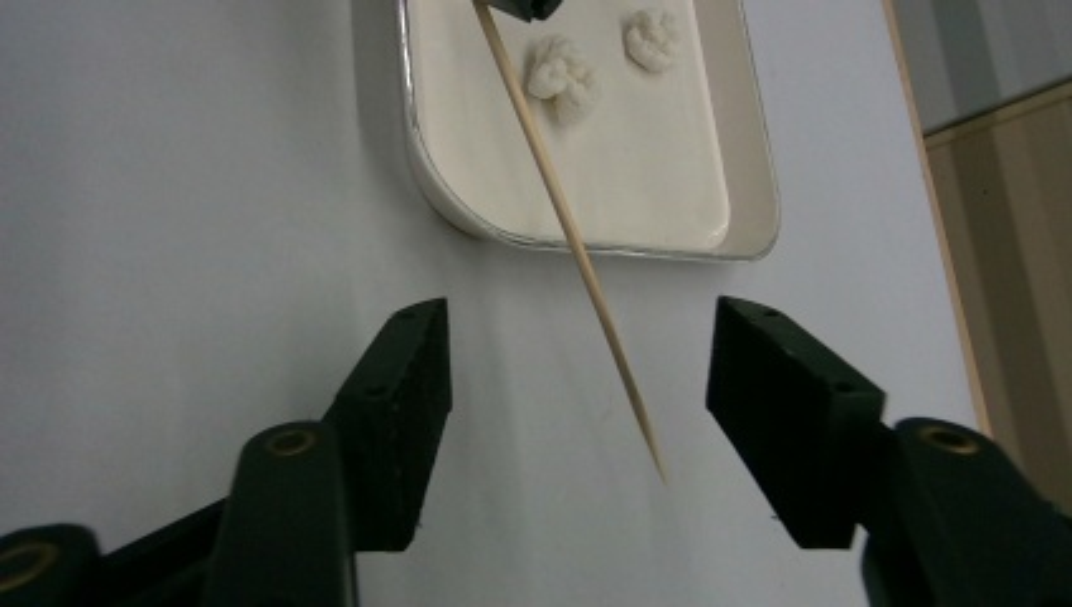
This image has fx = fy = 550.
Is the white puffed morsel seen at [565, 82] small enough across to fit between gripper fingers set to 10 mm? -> no
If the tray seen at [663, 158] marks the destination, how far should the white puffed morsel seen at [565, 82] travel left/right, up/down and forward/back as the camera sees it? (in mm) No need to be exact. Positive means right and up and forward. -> [38, -12, 40]
